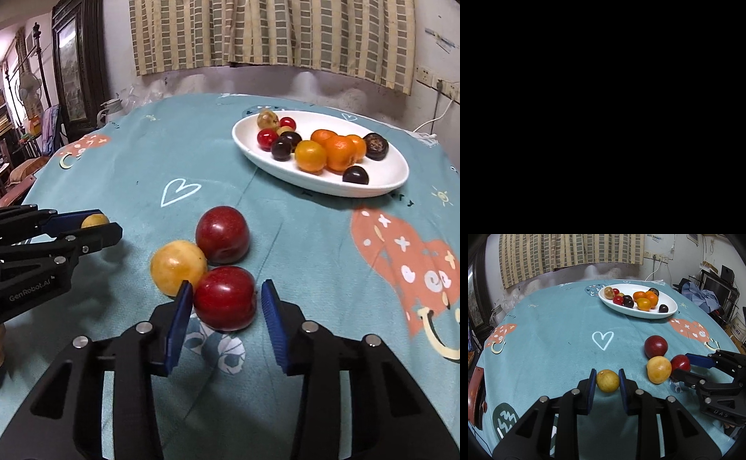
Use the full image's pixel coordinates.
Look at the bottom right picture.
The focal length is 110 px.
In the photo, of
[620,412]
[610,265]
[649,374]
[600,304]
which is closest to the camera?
[620,412]

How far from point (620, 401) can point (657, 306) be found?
30.6 centimetres

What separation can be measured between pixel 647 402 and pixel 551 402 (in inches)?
2.88

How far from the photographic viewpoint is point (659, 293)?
1.139ft

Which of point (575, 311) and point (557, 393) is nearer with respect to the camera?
point (557, 393)

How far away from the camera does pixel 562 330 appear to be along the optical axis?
222 mm

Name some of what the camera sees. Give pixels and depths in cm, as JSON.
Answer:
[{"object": "small yellow fruit", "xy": [608, 380], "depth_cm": 10.4}, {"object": "teal printed cloth", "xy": [554, 338], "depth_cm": 20.4}]

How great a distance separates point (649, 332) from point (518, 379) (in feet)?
0.908

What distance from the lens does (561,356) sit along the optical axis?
0.571 ft

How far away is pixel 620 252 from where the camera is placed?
64.3 cm

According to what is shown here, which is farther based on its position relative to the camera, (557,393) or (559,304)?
(559,304)

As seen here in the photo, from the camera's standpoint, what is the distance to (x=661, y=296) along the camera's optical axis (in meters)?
0.337

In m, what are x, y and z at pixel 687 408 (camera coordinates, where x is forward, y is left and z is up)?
(0.101, -0.119, -0.095)

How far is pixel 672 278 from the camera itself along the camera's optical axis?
37.74 inches

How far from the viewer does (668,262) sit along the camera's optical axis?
0.819 meters

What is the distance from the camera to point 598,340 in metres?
0.201

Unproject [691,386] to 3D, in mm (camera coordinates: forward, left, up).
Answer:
(92, -103, -51)

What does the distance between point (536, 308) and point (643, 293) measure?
1.212ft
